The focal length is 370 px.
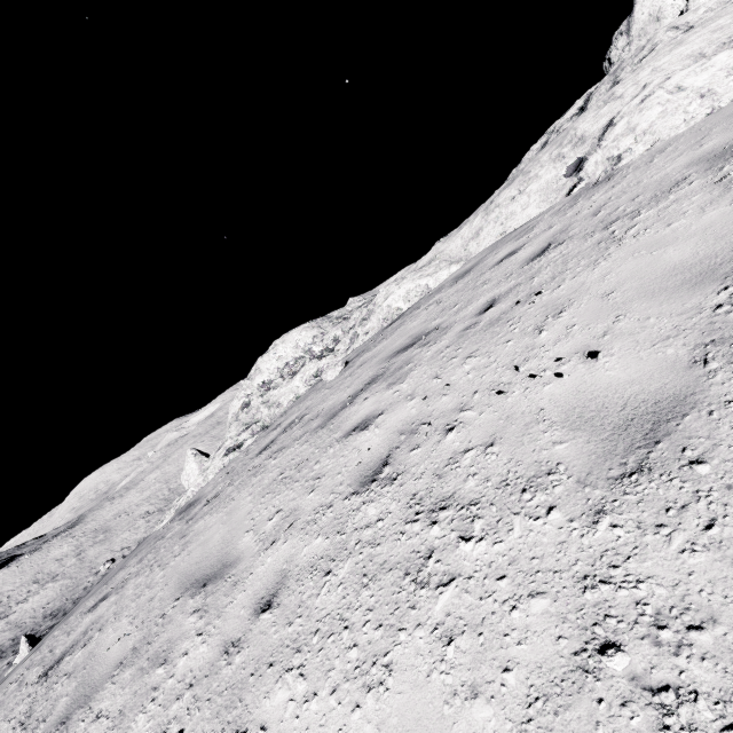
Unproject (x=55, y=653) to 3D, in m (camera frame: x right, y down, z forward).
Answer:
(-4.78, 4.41, 5.64)

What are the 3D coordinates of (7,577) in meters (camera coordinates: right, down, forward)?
(-55.02, 32.38, 56.16)

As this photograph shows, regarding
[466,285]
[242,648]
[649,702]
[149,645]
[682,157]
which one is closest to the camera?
[649,702]

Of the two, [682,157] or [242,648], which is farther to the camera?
[682,157]

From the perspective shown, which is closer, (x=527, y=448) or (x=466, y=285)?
(x=527, y=448)

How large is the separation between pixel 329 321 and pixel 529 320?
946 centimetres

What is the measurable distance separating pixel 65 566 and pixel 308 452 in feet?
219

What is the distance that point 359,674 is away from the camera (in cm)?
211

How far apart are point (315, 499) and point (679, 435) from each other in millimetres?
3118

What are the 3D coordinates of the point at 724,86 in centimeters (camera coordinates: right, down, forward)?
(529, -414, 542)

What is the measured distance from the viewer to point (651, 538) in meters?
1.69

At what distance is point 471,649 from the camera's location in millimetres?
1829

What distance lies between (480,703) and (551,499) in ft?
3.48

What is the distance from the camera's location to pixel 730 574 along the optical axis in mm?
1437

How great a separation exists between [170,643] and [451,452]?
10.9 feet

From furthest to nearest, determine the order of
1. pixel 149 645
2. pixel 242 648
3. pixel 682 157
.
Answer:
pixel 682 157
pixel 149 645
pixel 242 648

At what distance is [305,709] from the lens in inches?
85.0

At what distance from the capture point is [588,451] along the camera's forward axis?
88.2 inches

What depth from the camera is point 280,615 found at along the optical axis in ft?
9.53

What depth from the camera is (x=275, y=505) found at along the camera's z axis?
173 inches

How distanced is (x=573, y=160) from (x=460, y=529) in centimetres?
843

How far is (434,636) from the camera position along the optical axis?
200 centimetres

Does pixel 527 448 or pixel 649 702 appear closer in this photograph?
pixel 649 702
